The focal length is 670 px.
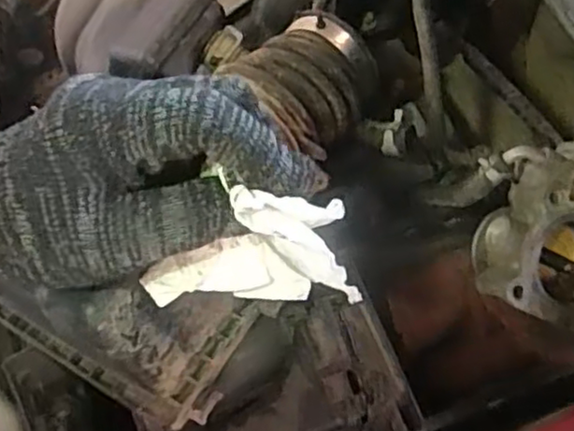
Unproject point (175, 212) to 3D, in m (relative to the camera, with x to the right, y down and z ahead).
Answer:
(-0.045, -0.001, 0.280)

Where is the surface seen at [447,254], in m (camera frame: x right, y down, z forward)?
(0.113, 0.028, 0.459)

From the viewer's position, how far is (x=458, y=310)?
45.2 cm

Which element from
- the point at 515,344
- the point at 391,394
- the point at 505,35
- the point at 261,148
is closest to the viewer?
the point at 261,148

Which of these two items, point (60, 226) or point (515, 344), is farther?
point (515, 344)

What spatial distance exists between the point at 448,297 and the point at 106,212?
0.853ft

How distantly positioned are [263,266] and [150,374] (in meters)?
0.10

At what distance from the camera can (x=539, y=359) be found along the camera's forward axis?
43.3 centimetres

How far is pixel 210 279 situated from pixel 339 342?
3.97 inches

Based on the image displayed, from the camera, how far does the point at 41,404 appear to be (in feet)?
1.55

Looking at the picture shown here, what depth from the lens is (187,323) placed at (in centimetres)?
36.6

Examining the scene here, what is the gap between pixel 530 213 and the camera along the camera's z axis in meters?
0.40

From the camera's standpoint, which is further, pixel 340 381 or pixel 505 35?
pixel 505 35

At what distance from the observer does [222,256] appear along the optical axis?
0.31 metres

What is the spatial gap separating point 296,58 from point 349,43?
40 millimetres

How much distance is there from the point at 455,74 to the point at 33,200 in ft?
1.73

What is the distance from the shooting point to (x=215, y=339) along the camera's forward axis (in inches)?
15.60

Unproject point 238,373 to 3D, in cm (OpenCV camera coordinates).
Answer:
(-2.9, 9.8, 41.3)

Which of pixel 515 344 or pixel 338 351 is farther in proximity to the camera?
pixel 515 344

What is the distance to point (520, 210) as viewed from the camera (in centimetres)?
40.3

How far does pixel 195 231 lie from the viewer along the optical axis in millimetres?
282

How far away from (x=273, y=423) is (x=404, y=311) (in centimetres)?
11.3

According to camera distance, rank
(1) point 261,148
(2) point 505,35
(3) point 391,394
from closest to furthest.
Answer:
(1) point 261,148, (3) point 391,394, (2) point 505,35
